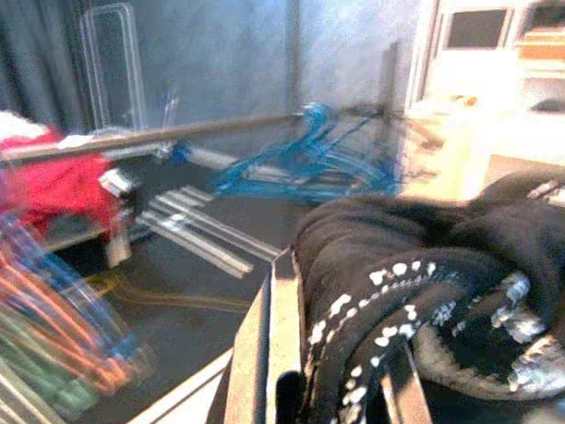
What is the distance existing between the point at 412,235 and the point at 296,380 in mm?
55

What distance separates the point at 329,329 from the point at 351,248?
0.020 m

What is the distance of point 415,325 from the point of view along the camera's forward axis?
66mm

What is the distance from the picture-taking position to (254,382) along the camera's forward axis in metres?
0.063

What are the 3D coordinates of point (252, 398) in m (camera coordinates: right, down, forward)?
(-0.005, 0.030, 0.061)

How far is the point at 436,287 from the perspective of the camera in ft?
0.224

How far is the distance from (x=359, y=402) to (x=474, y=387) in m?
0.044

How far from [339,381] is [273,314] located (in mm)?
17

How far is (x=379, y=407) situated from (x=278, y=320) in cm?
2.3

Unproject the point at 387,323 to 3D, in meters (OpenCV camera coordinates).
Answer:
(0.018, 0.019, 0.065)

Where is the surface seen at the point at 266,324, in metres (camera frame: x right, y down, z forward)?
(-0.003, 0.022, 0.073)

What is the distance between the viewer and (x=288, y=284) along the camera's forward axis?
3.12 inches

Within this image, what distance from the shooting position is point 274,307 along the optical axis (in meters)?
0.075

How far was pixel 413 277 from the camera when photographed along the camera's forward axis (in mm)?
68

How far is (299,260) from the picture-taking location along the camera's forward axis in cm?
9.5

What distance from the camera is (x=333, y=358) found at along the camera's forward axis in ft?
0.212

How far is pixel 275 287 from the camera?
0.259 feet
